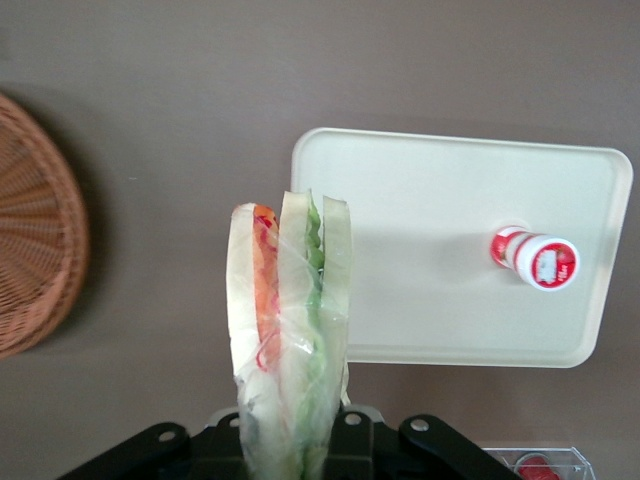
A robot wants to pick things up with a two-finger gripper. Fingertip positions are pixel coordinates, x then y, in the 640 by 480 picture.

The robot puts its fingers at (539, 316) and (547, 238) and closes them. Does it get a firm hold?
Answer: No

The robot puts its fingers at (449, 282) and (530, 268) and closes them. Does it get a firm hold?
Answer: No

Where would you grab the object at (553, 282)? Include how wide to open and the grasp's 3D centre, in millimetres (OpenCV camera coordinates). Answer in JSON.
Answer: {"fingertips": [[518, 289], [552, 224]], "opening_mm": 73, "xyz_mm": [216, 12, 392]}

